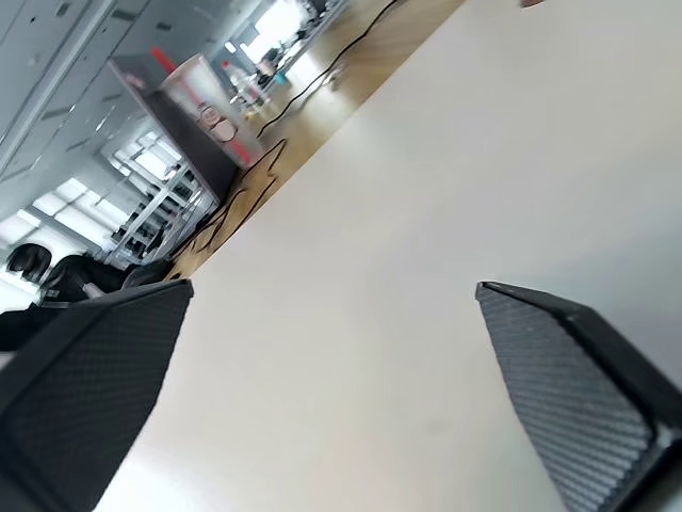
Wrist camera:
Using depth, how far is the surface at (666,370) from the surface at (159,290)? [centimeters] about 12 cm
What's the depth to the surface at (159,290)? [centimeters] about 8 cm
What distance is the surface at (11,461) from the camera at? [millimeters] about 40 mm
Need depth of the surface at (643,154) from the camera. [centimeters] about 10 cm
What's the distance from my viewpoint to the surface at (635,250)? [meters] about 0.09 m
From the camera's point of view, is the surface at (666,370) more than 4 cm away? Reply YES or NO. YES
